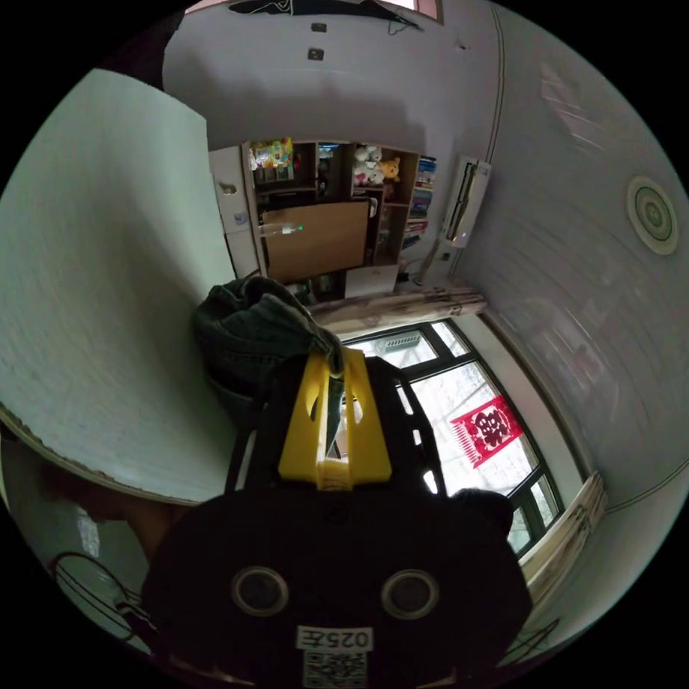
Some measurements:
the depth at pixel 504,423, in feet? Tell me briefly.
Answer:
About 4.8 feet from the camera.
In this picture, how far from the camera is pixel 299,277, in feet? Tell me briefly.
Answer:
About 4.7 feet.
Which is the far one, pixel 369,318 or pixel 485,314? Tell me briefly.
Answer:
Pixel 485,314, I'd say.
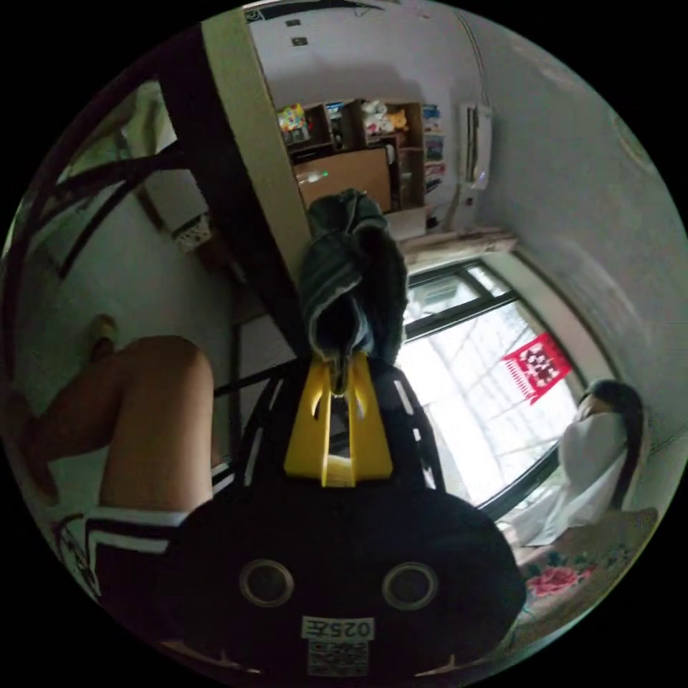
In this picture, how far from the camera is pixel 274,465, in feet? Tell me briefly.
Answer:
About 0.2 feet.
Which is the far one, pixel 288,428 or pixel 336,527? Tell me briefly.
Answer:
Pixel 288,428, I'd say.
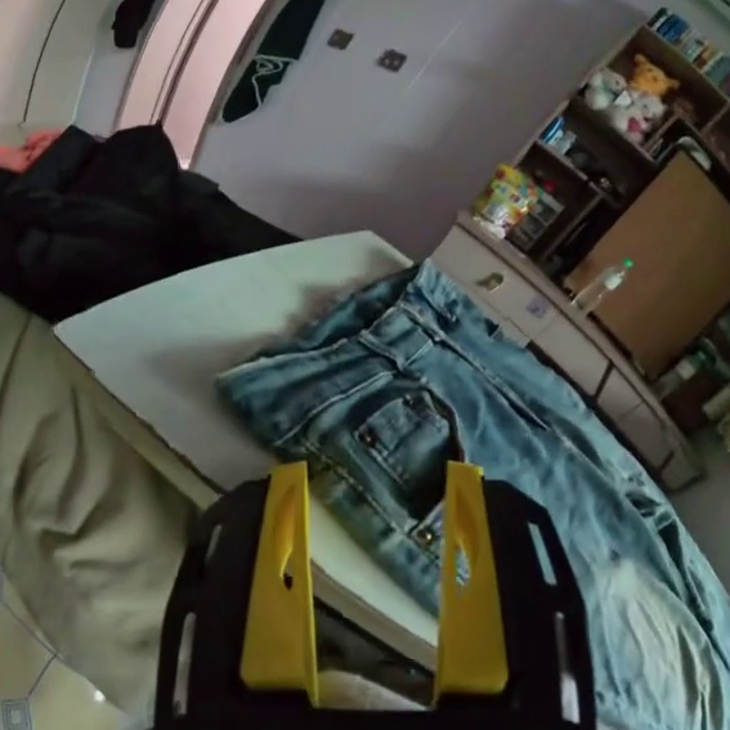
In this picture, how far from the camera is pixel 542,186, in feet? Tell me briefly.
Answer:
About 4.0 feet.
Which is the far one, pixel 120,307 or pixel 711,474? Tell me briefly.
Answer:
Pixel 711,474, I'd say.
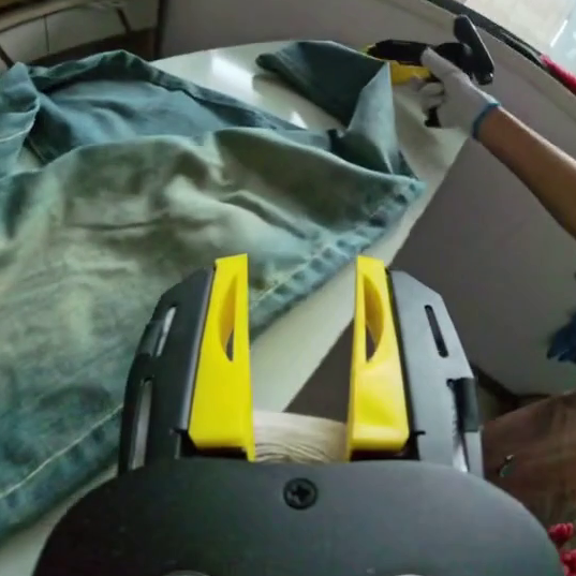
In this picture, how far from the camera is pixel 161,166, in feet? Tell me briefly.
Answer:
About 0.8 feet.
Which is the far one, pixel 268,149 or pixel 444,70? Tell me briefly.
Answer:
Pixel 444,70, I'd say.
